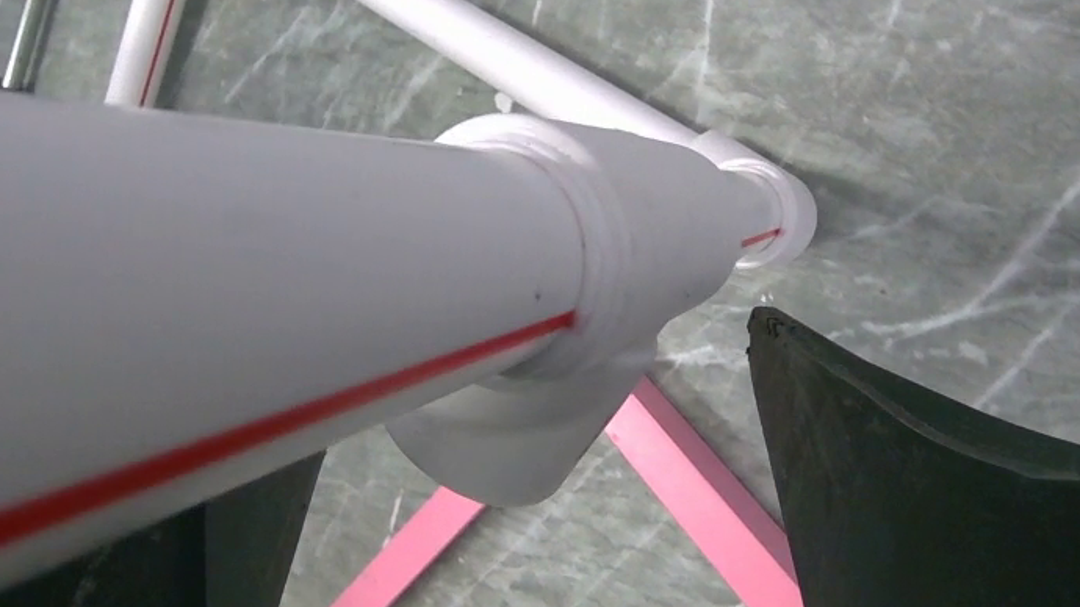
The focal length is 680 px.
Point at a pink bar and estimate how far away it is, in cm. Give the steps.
Position in the image: (733, 529)
Edges: (683, 527), (739, 481)
Span in pixels = √((739 - 683)² + (527 - 481)²) = 72 px
Actual span ≈ 2.6 cm
Distance = focal length × actual span / span in pixels = 680 × 2.6 / 72 = 24.6 cm
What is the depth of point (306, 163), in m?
0.065
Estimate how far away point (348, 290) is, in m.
0.062
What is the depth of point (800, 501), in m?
0.114
